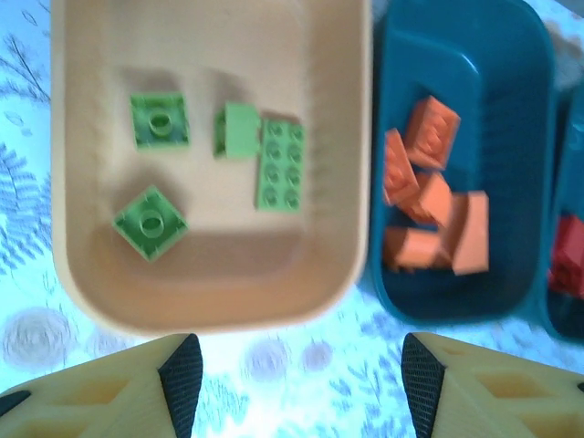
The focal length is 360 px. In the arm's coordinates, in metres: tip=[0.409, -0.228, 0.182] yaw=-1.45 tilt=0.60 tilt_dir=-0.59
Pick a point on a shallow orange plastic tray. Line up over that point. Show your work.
Shallow orange plastic tray: pixel (210, 315)
Going straight down, the gripper lands at: (203, 270)
Gap right in the picture ≈ -0.004 m
Gap up in the picture ≈ -0.020 m
Picture right, in the arm's axes = (cos(yaw), sin(yaw)) = (cos(-1.45), sin(-1.45)) = (0.121, -0.993)
Picture up, in the arm's axes = (-sin(yaw), cos(yaw)) = (0.993, 0.121)
Move = gap right × picture right + gap up × picture up = -0.004 × (0.121, -0.993) + (-0.020) × (0.993, 0.121) = (-0.020, 0.002) m
New position = tip + move = (0.409, -0.228) + (-0.020, 0.002) = (0.389, -0.226) m
Distance to move = √((-0.020)² + 0.002²) = 0.02010 m
Already lined up (within 0.02 m)? 0.02010 ≥ 0.02, so no
